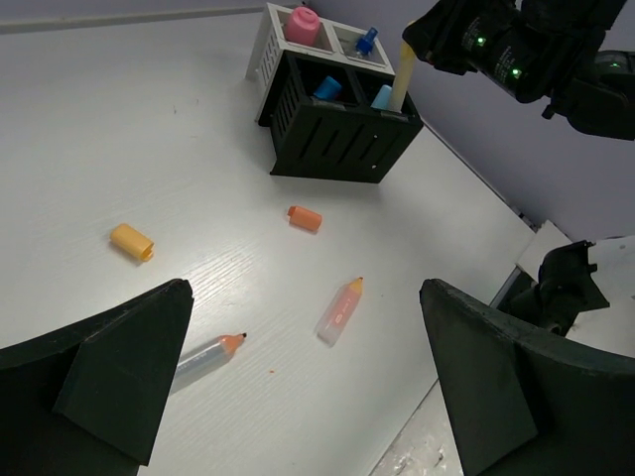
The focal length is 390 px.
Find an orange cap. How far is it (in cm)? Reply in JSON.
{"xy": [305, 218], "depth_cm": 51.2}
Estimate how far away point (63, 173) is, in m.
0.426
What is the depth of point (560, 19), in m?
0.330
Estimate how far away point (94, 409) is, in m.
0.087
